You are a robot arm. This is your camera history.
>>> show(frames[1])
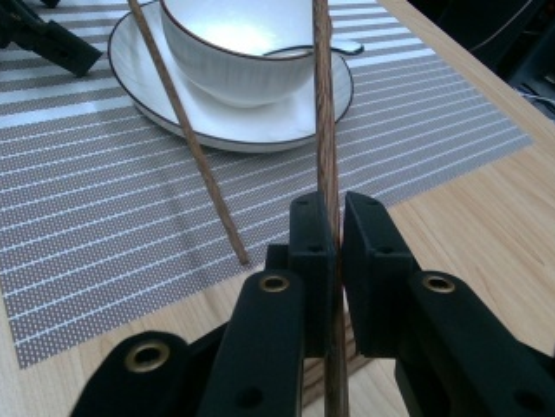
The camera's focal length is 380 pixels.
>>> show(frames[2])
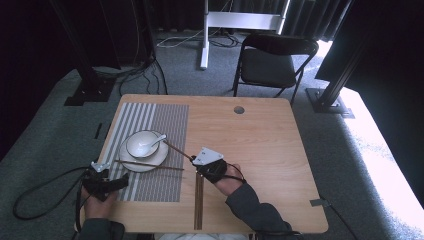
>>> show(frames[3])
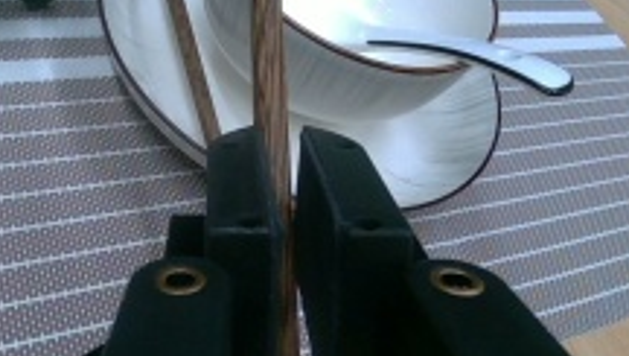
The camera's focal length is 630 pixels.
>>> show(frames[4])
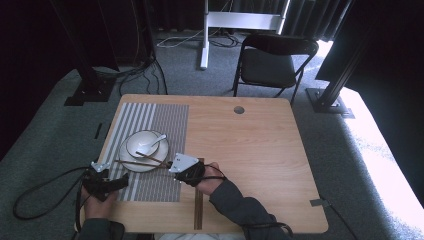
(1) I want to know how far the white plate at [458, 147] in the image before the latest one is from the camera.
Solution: 280 mm
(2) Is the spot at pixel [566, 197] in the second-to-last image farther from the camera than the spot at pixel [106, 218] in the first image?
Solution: yes
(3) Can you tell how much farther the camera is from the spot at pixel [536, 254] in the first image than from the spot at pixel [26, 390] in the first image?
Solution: 110 mm
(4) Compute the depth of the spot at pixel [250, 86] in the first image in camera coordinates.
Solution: 235 mm
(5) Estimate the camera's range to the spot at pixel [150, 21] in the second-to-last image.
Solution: 259 mm
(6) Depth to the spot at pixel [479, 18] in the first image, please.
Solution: 1199 mm
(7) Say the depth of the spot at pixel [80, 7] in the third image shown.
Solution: 262 mm
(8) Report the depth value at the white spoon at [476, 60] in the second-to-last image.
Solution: 216 mm
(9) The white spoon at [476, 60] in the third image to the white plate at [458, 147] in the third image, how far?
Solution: 70 mm
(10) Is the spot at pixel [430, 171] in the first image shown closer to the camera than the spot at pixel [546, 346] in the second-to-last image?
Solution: no
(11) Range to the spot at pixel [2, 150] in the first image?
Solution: 232 mm
